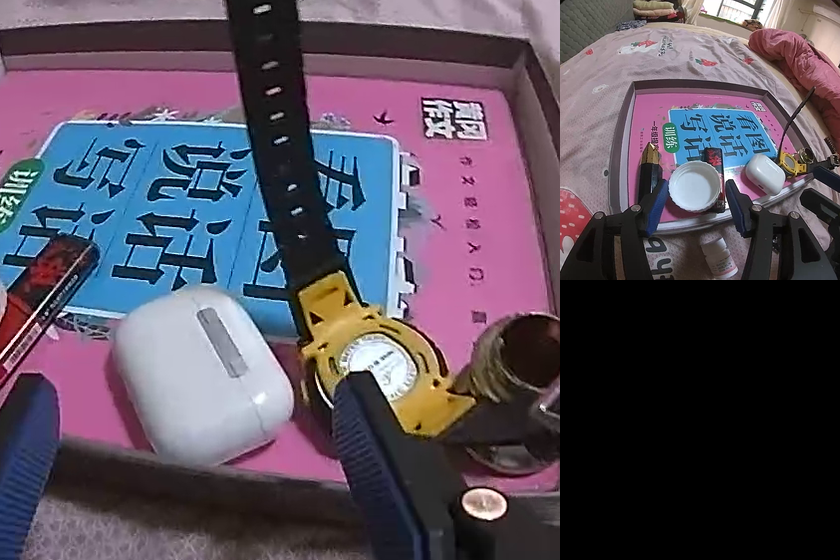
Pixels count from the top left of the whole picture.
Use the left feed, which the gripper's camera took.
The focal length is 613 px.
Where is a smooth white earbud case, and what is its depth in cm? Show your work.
Pixel: (203, 385)
Edge pixels: (133, 408), (270, 345)
Size in the image = sqrt((270 - 133)**2 + (408 - 345)**2) = 151 px
Actual size ~ 4.4 cm
Depth = focal length * actual size / size in the image = 613 * 4.4 / 151 = 17.9 cm
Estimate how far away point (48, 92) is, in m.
0.330
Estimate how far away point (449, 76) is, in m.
0.287
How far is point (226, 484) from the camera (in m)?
0.147
